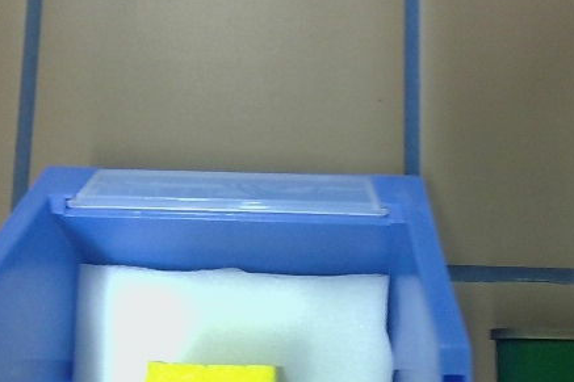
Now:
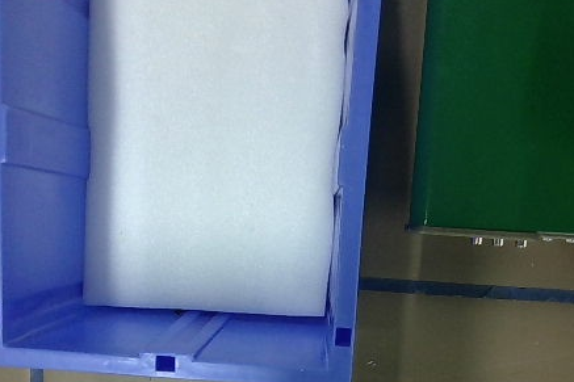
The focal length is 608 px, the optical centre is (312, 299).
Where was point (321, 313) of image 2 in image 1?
out of view
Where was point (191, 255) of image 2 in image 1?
out of view
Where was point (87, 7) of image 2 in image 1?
[67, 370]
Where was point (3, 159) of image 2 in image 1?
out of view
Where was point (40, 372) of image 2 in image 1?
out of view
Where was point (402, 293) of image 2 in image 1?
out of view
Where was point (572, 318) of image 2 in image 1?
out of view
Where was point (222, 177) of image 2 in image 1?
out of view
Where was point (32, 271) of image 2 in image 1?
out of view
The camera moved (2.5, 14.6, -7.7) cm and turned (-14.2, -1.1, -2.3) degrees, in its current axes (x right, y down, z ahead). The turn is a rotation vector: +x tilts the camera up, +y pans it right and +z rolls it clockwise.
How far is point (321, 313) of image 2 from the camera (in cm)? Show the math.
Same point in image 1: out of view, so can't triangulate
Depth ≈ 43.6 cm
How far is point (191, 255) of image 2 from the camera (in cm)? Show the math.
Same point in image 1: out of view, so can't triangulate
Depth ≈ 42.9 cm
